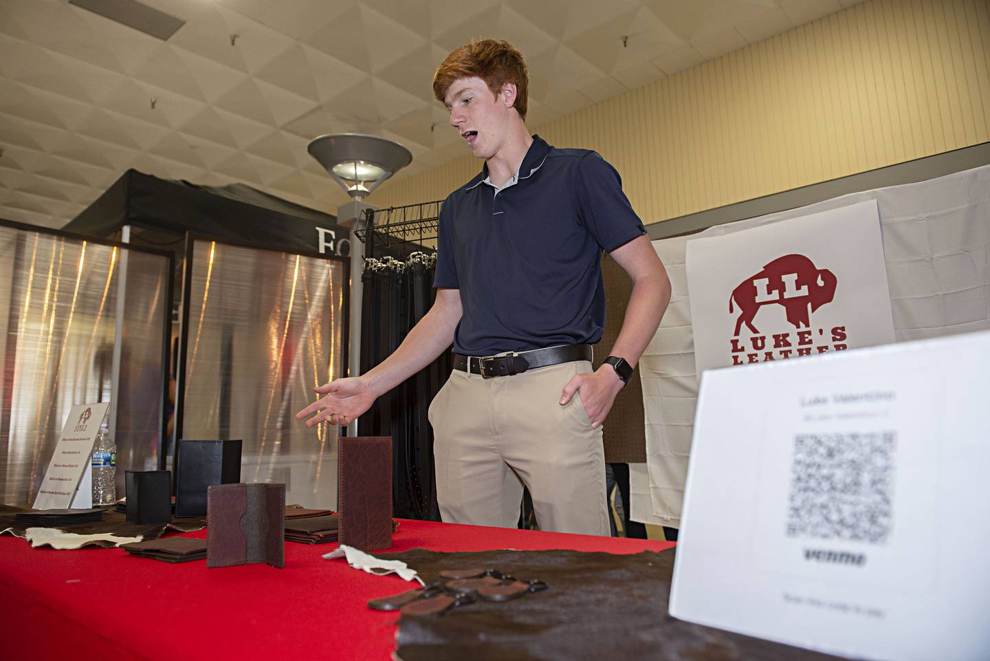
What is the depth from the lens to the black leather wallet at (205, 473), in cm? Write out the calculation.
Opposite edges: (204, 440), (204, 516)
Real size parallel to the image plane ≈ 15.5 cm
Apparent size = 516 - 440 = 76 px
Focal length ≈ 660 px
Distance = focal length × real size / apparent size = 660 × 15.5 / 76 = 134.6 cm
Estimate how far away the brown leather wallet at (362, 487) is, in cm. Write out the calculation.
Opposite edges: (365, 436), (365, 552)
Real size parallel to the image plane ≈ 14.6 cm
Apparent size = 552 - 436 = 116 px
Distance = focal length × real size / apparent size = 660 × 14.6 / 116 = 83.1 cm
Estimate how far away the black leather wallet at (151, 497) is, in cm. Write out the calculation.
Opposite edges: (148, 470), (148, 525)
Real size parallel to the image plane ≈ 9.8 cm
Apparent size = 525 - 470 = 55 px
Distance = focal length × real size / apparent size = 660 × 9.8 / 55 = 117.6 cm
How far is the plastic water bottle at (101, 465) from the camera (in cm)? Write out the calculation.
Opposite edges: (104, 424), (104, 506)
Real size parallel to the image plane ≈ 20.6 cm
Apparent size = 506 - 424 = 82 px
Distance = focal length × real size / apparent size = 660 × 20.6 / 82 = 165.8 cm
